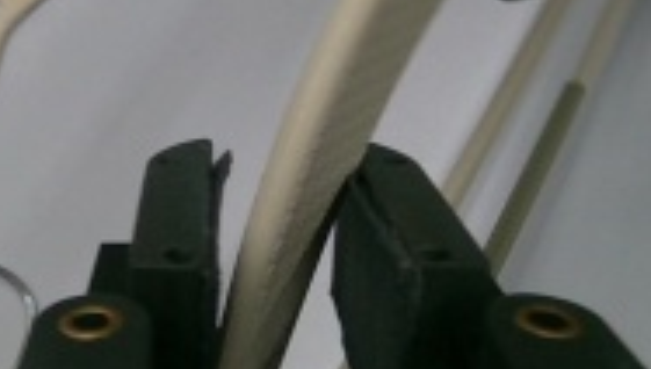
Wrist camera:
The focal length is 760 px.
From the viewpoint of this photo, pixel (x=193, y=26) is 263 mm away.
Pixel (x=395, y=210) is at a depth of 87 mm.
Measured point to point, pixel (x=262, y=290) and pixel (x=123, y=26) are 202 mm apart.
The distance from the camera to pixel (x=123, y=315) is 69 mm.
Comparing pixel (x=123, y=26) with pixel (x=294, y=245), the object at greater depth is pixel (x=123, y=26).
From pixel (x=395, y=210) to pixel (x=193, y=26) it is 194 mm.
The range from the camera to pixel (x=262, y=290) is 84 mm.
